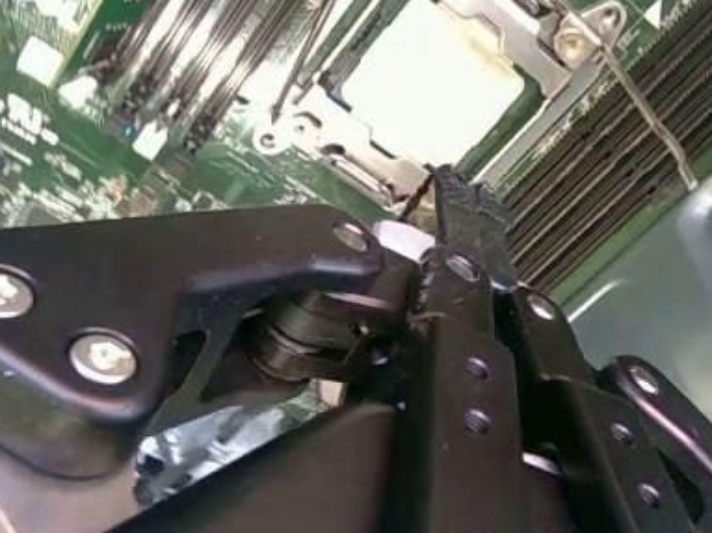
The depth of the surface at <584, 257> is 251 mm.
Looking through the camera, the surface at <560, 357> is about 113 mm away.
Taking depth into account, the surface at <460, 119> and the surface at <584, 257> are 70 mm apart.
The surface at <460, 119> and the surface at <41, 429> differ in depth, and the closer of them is the surface at <41, 429>.
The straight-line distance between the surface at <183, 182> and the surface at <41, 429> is 186 mm.
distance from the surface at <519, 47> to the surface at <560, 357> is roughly 122 mm
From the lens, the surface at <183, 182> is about 246 mm away.
